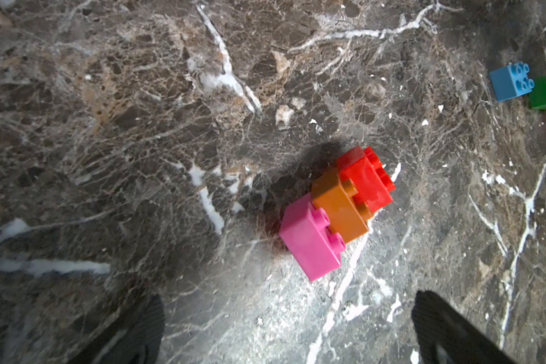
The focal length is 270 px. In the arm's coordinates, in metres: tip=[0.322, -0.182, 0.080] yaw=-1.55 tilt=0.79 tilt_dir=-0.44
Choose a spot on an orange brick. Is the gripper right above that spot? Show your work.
Orange brick: pixel (348, 215)
Going straight down, the gripper lands at: (237, 270)
Offset right in the image ≈ 0.054 m
Offset up in the image ≈ 0.029 m
Image right, in the arm's axes = (cos(yaw), sin(yaw)) = (cos(-1.55), sin(-1.55)) = (0.021, -1.000)
Image up, in the arm's axes = (-sin(yaw), cos(yaw)) = (1.000, 0.021)
Move = offset right × image right + offset up × image up = 0.054 × (0.021, -1.000) + 0.029 × (1.000, 0.021) = (0.030, -0.053) m
Target = tip + move = (0.322, -0.182) + (0.030, -0.053) = (0.352, -0.235) m
Length of the move = √(0.030² + (-0.053)²) = 0.061 m
Lined up (within 0.02 m)? 0.061 ≥ 0.02, so no
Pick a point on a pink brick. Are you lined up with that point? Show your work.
Pink brick: pixel (316, 247)
Going straight down, the gripper lands at: (237, 270)
Offset right in the image ≈ 0.033 m
Offset up in the image ≈ 0.013 m
Image right, in the arm's axes = (cos(yaw), sin(yaw)) = (cos(-1.55), sin(-1.55)) = (0.021, -1.000)
Image up, in the arm's axes = (-sin(yaw), cos(yaw)) = (1.000, 0.021)
Move = offset right × image right + offset up × image up = 0.033 × (0.021, -1.000) + 0.013 × (1.000, 0.021) = (0.014, -0.033) m
Target = tip + move = (0.322, -0.182) + (0.014, -0.033) = (0.336, -0.215) m
Length of the move = √(0.014² + (-0.033)²) = 0.036 m
Lined up (within 0.02 m)? 0.036 ≥ 0.02, so no
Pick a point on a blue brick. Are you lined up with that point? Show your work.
Blue brick: pixel (512, 83)
Going straight down, the gripper lands at: (237, 270)
Offset right in the image ≈ 0.279 m
Offset up in the image ≈ 0.151 m
Image right, in the arm's axes = (cos(yaw), sin(yaw)) = (cos(-1.55), sin(-1.55)) = (0.021, -1.000)
Image up, in the arm's axes = (-sin(yaw), cos(yaw)) = (1.000, 0.021)
Move = offset right × image right + offset up × image up = 0.279 × (0.021, -1.000) + 0.151 × (1.000, 0.021) = (0.157, -0.276) m
Target = tip + move = (0.322, -0.182) + (0.157, -0.276) = (0.479, -0.458) m
Length of the move = √(0.157² + (-0.276)²) = 0.318 m
Lined up (within 0.02 m)? 0.318 ≥ 0.02, so no
